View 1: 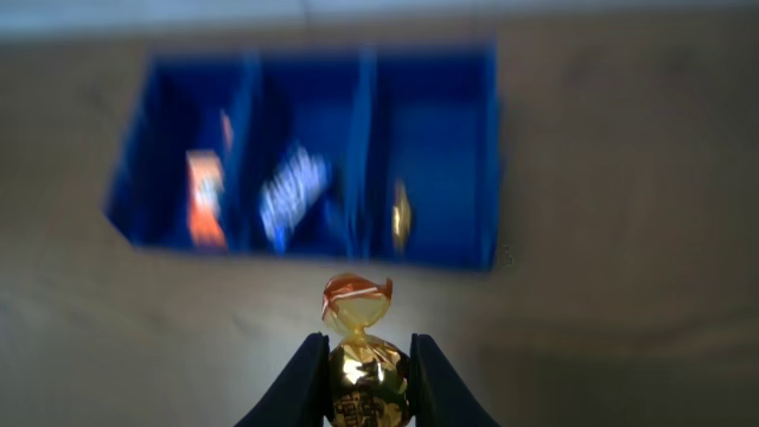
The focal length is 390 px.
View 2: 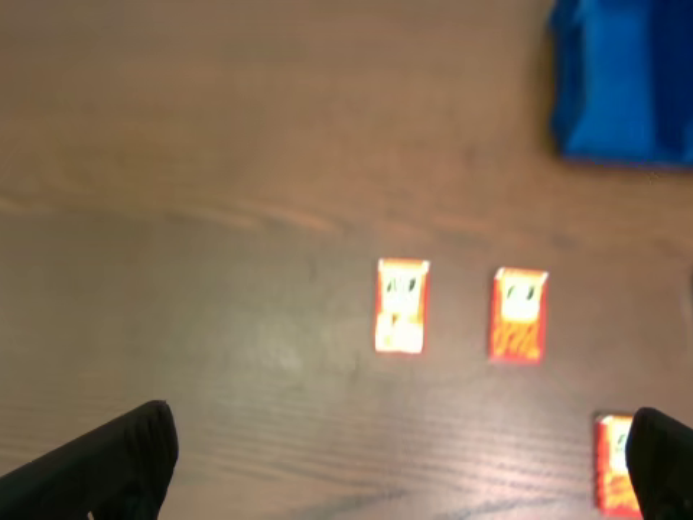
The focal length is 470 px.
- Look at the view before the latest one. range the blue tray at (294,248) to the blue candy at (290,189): 5.0 cm
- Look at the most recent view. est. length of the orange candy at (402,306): 6.8 cm
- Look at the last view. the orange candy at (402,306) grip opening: 3.5 cm
